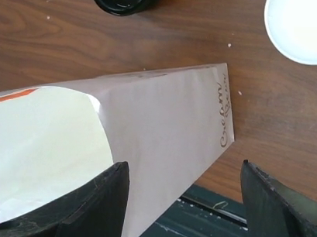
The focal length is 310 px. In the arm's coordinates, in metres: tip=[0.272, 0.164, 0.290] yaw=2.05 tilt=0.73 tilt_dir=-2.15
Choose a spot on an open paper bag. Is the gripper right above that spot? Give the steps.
Open paper bag: at (157, 135)
Spot straight below the gripper: (273, 88)
Gap right in the picture: about -0.057 m
Gap up in the picture: about -0.013 m
Picture right, in the arm's axes = (cos(yaw), sin(yaw)) = (cos(2.05), sin(2.05)) = (-0.461, 0.887)
Picture up, in the arm's axes = (-sin(yaw), cos(yaw)) = (-0.887, -0.461)
Move = gap right * picture right + gap up * picture up = -0.057 * (-0.461, 0.887) + (-0.013) * (-0.887, -0.461) = (0.038, -0.045) m
Target = tip + move = (0.272, 0.164) + (0.038, -0.045) = (0.310, 0.119) m
Length of the move = sqrt(0.038^2 + (-0.045)^2) = 0.059 m
Lined up (within 0.02 m)? 0.059 >= 0.02, so no
